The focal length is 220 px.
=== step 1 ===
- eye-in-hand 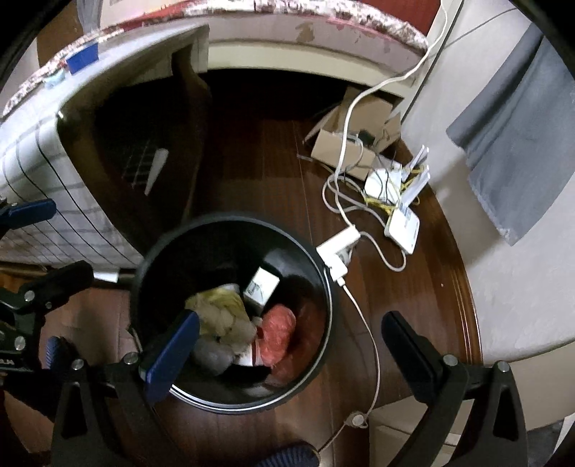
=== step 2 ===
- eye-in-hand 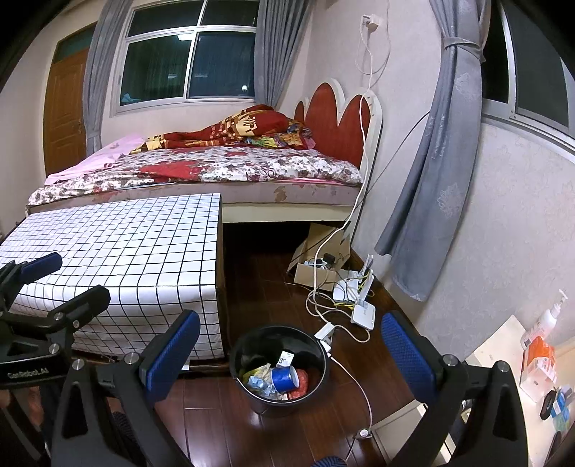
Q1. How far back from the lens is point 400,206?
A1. roughly 69.6 centimetres

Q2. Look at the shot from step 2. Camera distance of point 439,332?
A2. roughly 67.5 centimetres

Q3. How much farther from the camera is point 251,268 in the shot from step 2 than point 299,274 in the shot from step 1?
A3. 84.4 centimetres

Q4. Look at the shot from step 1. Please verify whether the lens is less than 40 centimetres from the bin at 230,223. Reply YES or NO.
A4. YES

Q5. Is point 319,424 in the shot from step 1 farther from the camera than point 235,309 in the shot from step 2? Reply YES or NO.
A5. NO

